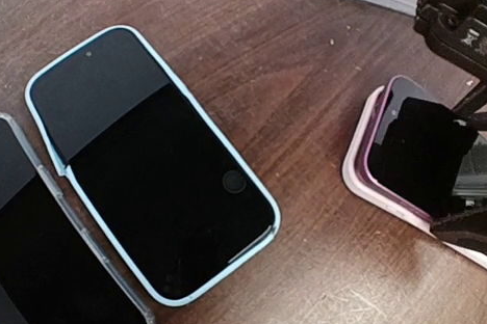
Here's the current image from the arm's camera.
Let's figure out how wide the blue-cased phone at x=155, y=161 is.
76 mm

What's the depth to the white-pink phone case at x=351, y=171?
188 mm

